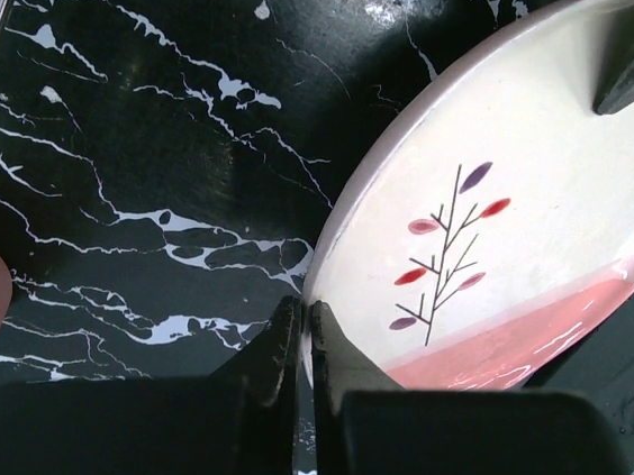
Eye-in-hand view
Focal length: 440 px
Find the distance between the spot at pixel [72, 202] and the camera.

About 19.4 cm from the camera.

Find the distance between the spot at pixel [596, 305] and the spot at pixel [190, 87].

Roughly 22.9 cm in a straight line.

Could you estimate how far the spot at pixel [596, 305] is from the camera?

23.1 cm.

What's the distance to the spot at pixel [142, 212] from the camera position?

The depth is 19.9 cm.

